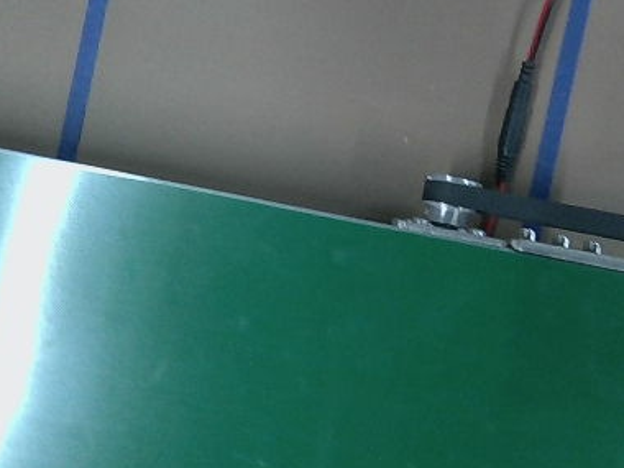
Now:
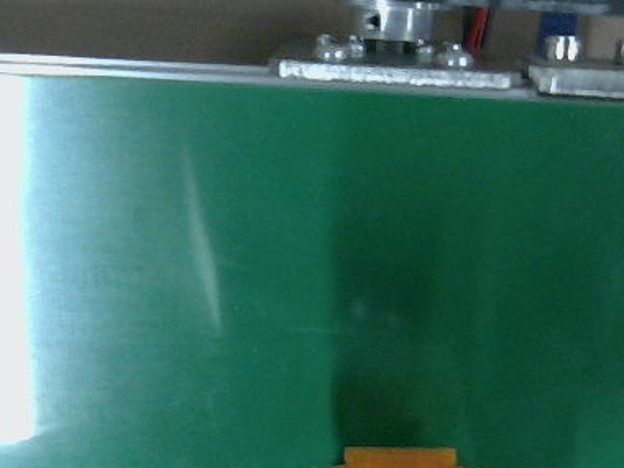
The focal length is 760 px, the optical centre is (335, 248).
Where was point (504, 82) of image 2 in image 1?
[499, 244]
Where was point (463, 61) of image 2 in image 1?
[481, 233]
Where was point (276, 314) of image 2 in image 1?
[376, 345]
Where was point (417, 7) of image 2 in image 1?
[460, 209]
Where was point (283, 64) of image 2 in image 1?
[399, 223]
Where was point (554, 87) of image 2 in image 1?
[521, 249]
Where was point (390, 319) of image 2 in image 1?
[434, 356]
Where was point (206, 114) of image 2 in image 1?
[360, 240]
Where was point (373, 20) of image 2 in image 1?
[437, 212]
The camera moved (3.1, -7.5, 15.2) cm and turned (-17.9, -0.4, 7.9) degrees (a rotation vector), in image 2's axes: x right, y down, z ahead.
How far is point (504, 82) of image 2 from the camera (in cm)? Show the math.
Match in image 1: (499, 244)
Lens distortion: small
Corrected for the turn = (499, 244) rotated by (17.9, 0.4, -7.9) degrees = (495, -26)
Shift in y = -26 - 82 = -108 px
Pixels from centre = -26 - 248 = -274 px
Depth = (focal length × move down - pixels from centre × move ahead) / shift = (760 × (-7.5) - (-274) × 15.2) / (-108) = (-5700 - (-4164.8)) / (-108) = -1535.2 / (-108) = 14.2 cm
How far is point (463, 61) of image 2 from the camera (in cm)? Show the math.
Match in image 1: (481, 233)
Lens distortion: small
Corrected for the turn = (481, 233) rotated by (17.9, 0.4, -7.9) degrees = (475, -36)
Shift in y = -36 - 61 = -97 px
Pixels from centre = -36 - 248 = -284 px
Depth = (focal length × move down - pixels from centre × move ahead) / shift = (760 × (-7.5) - (-284) × 15.2) / (-97) = (-5700 - (-4316.8)) / (-97) = -1383.2 / (-97) = 14.3 cm
